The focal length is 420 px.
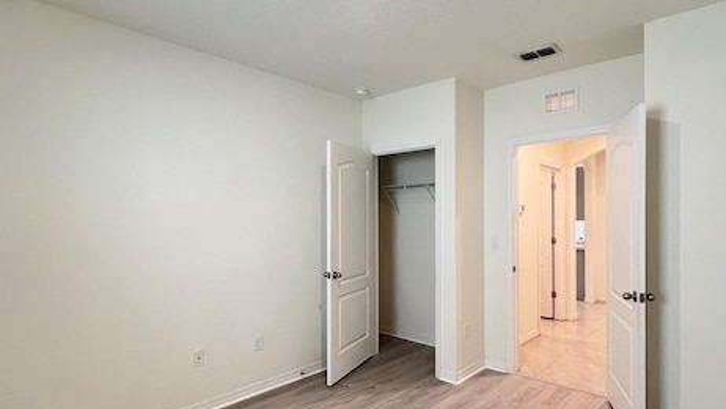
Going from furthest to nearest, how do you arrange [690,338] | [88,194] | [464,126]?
[464,126] → [88,194] → [690,338]

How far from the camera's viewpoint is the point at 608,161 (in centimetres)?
290

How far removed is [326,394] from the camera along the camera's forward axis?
3.35m

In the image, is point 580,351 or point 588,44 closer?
point 588,44

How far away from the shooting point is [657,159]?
2435 millimetres

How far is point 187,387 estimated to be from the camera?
3.06m

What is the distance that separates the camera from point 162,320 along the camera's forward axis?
9.72 ft

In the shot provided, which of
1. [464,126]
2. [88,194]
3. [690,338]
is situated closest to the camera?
[690,338]

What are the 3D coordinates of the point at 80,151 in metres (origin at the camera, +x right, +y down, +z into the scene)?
(-1.66, -0.31, 2.68)

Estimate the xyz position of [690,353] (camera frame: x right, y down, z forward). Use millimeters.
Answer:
(1949, 882, 2270)

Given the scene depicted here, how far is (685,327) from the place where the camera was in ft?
7.51

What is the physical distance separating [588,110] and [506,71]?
728mm

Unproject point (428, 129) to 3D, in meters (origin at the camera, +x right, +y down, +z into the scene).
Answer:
(0.60, -0.67, 3.75)

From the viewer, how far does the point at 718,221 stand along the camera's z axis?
2.19 meters

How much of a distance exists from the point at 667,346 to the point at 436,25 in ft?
8.05

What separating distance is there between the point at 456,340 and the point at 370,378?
843 millimetres

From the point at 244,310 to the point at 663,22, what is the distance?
3514mm

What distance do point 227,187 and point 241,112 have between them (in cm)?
61

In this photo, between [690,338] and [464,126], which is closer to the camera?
[690,338]

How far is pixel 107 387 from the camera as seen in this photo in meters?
2.71

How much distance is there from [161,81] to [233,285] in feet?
5.06

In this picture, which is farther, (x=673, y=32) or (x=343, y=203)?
(x=343, y=203)

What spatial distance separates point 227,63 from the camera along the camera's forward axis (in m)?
3.36
